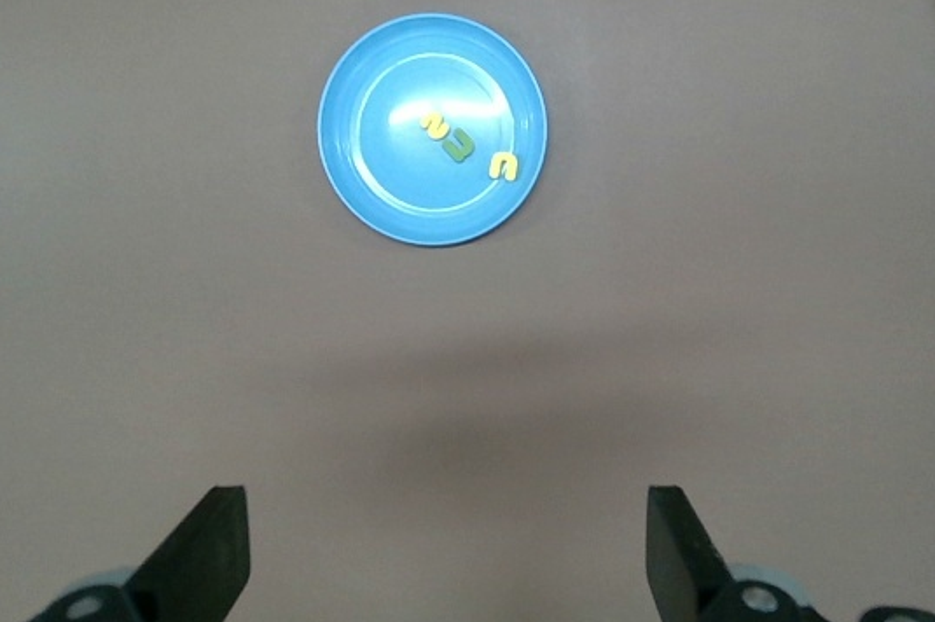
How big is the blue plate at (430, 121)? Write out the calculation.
Real size ≈ 19.6 cm
Edge pixels: (432, 14), (432, 245)
Size in the image = 245 - 14 = 231 px
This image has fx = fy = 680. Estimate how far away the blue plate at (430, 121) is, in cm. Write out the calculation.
Depth = focal length * real size / size in the image = 680 * 19.6 / 231 = 57.7 cm
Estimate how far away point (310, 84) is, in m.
0.60
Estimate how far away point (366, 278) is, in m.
0.61
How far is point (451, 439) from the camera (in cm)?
62.7
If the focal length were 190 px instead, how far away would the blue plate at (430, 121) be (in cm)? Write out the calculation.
Depth = focal length * real size / size in the image = 190 * 19.6 / 231 = 16.1 cm
